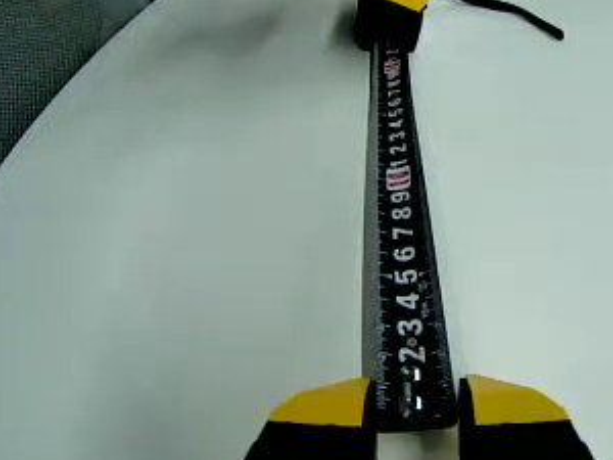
<question>camera distance: point (236, 133) less than the blade at pixel (401, 246)?</question>
<answer>no</answer>
<question>How far into the scene is point (354, 209), counting from the camera, in millimeters?</question>
<answer>189</answer>
<question>How distant is point (327, 170) from the blade at pixel (401, 246), in millimeters?</question>
<answer>64</answer>
<question>Is point (585, 272) or is point (609, 135) the farther one from the camera?</question>
<answer>point (609, 135)</answer>
<question>From where the camera is, is point (327, 170) the more distant one compared to point (72, 15)?</question>
<answer>no</answer>
<question>the camera and point (60, 187) less than 90 mm apart?</question>
<answer>no</answer>
